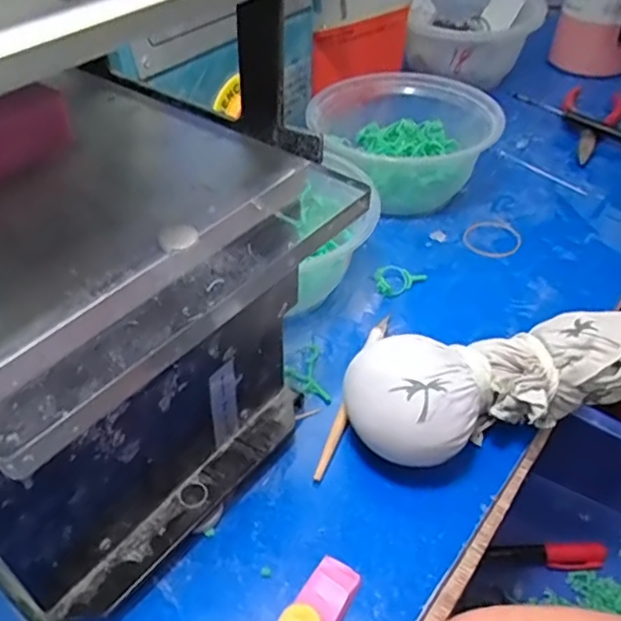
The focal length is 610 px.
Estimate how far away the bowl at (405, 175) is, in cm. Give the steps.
Opposite edges: (306, 124), (505, 124)
Real span ~ 15.0 cm
Span in the image = 505 - 306 = 199 px
Distance = focal length * real span / span in the image = 610 * 15.0 / 199 = 46.0 cm
